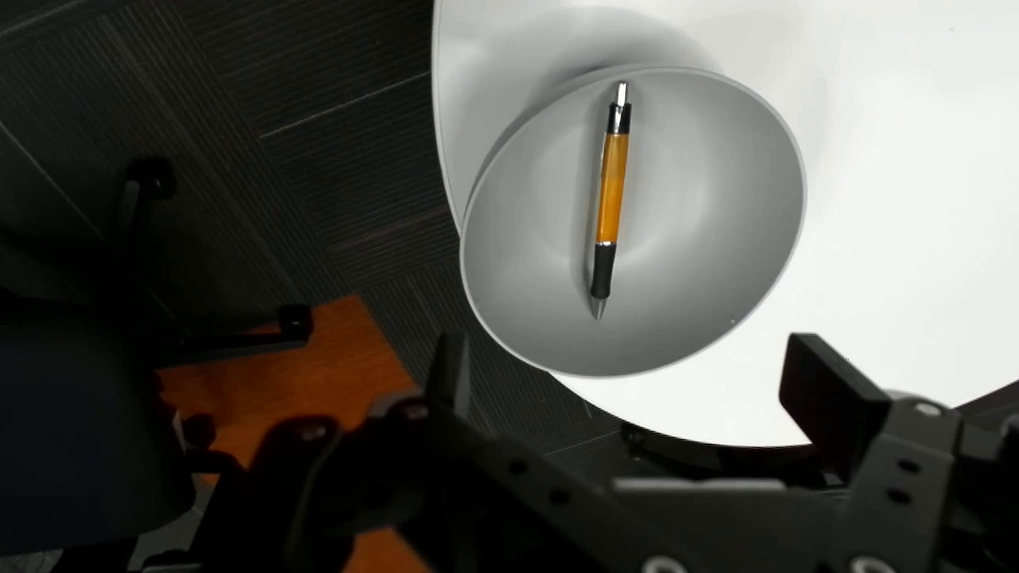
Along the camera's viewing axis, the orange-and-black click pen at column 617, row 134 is 30 centimeters out.
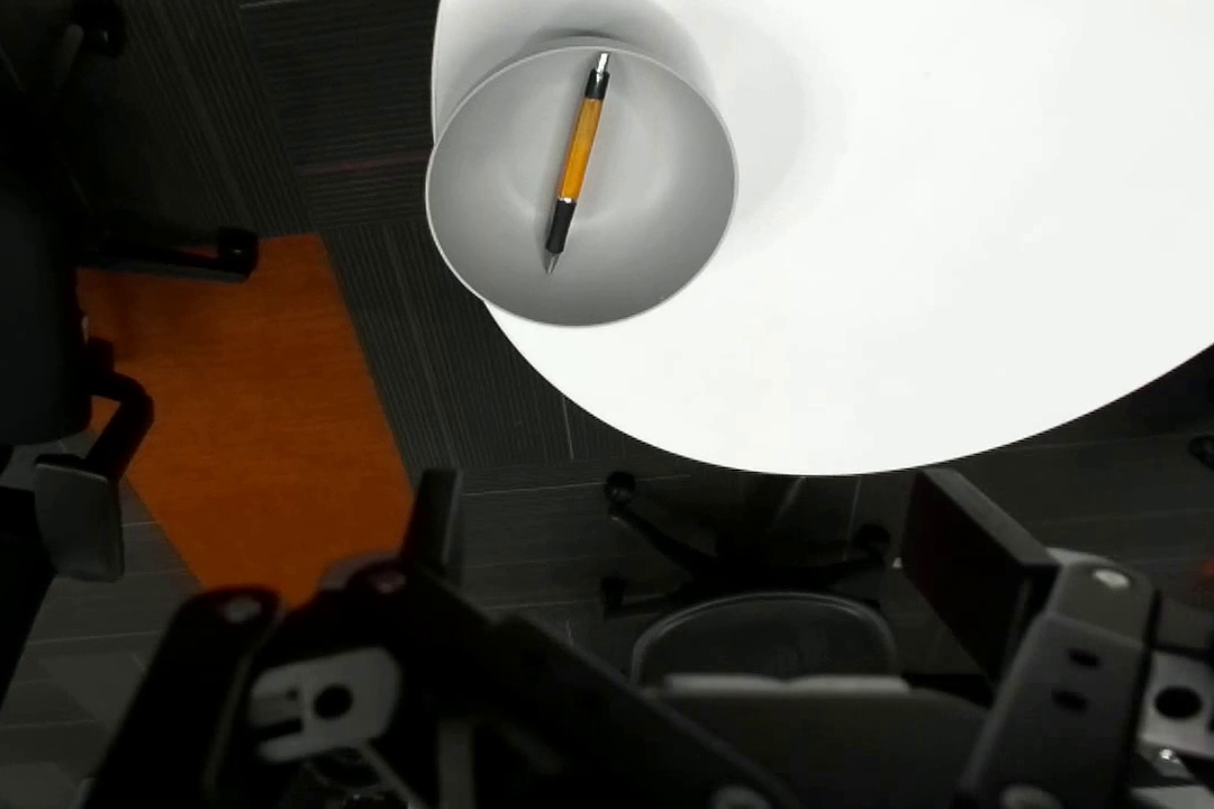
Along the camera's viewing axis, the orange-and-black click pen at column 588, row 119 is 47 centimeters out.
